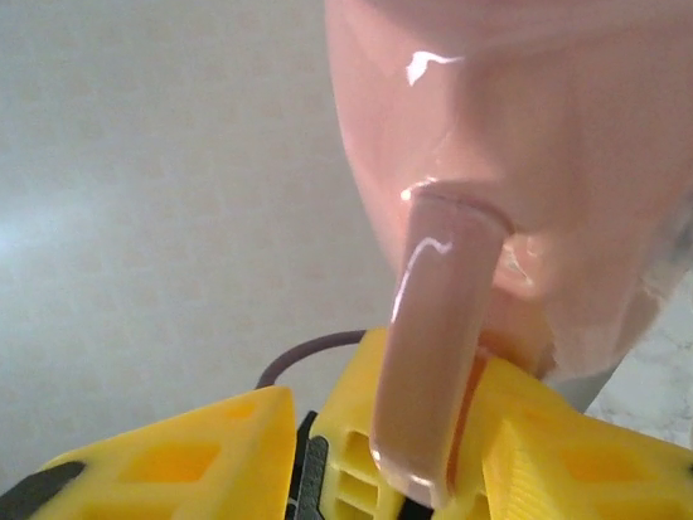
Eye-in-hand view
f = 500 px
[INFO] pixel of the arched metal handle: can't see any arched metal handle
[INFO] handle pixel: (430, 333)
